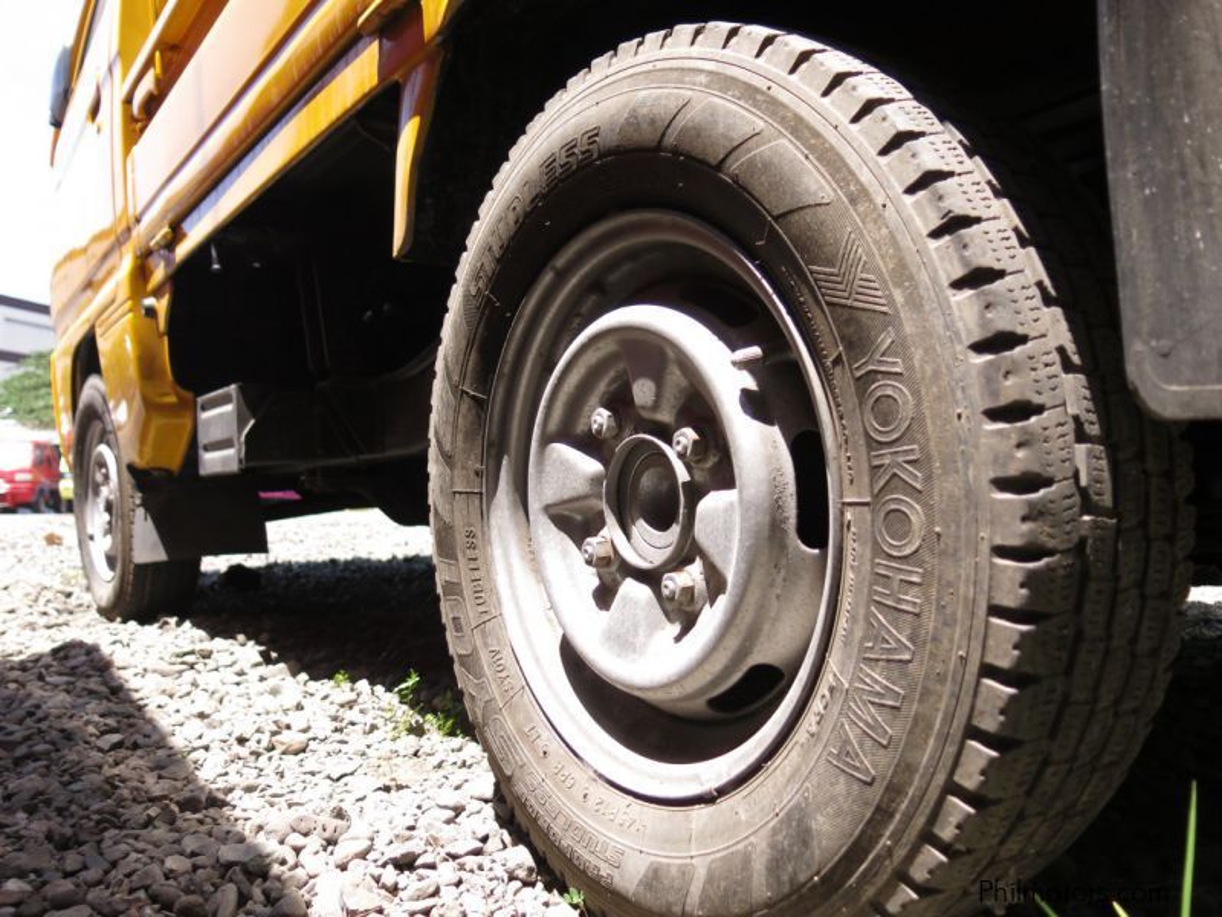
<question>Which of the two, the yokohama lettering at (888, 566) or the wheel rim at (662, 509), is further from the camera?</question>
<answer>It's the wheel rim.</answer>
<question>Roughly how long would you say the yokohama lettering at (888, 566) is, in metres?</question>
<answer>Looks like 0.23 metres.</answer>
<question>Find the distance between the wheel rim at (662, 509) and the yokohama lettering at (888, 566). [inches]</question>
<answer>About 7 inches apart.</answer>
